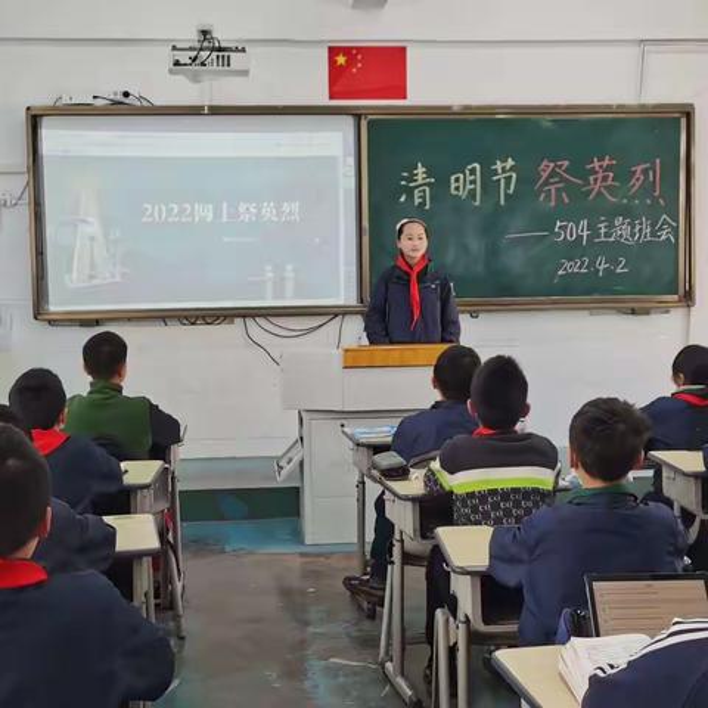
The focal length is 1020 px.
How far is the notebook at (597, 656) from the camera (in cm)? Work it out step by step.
Endpoints: (576, 700), (650, 637)
Real size ≈ 15.3 cm
Apparent size = √((650 − 576)² + (700 − 637)²) = 97 px
Depth = focal length × real size ÷ apparent size = 1020 × 15.3 ÷ 97 = 160.9 cm
